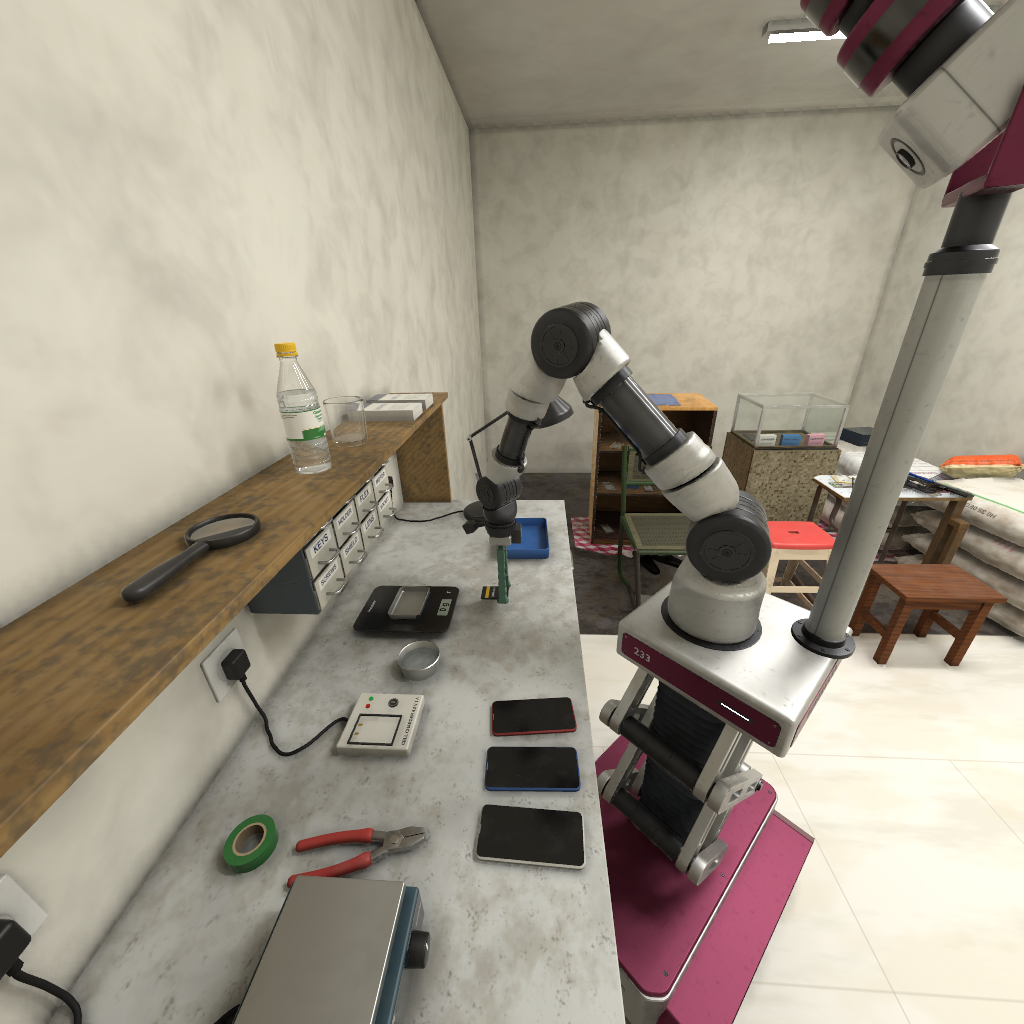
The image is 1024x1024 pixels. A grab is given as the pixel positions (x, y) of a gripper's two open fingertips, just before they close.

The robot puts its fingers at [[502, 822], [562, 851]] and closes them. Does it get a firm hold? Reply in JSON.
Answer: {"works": false, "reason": "too_narrow"}

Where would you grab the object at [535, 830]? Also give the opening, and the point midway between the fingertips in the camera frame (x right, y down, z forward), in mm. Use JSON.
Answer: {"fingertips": [[522, 872], [540, 804]], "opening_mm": 89, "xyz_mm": [28, 446, 594]}

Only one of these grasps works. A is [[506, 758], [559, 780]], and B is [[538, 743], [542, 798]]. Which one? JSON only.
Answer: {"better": "B", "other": "too_narrow"}

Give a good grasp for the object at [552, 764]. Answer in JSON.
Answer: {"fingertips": [[531, 798], [532, 743]]}

